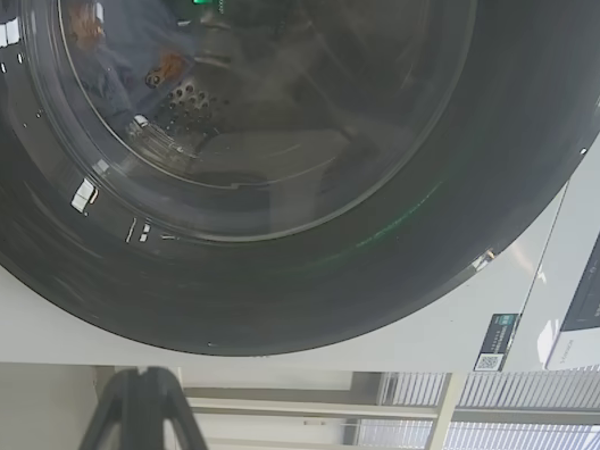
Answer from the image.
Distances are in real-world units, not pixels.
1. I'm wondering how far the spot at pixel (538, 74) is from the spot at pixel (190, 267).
Approx. 253 mm
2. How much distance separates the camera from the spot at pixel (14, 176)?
Approx. 362 mm
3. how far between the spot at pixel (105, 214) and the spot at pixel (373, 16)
Approx. 229 mm
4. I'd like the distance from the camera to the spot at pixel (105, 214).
Approx. 408 mm
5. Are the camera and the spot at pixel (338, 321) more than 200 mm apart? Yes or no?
Yes
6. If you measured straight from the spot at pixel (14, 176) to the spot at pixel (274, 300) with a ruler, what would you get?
Approx. 212 mm
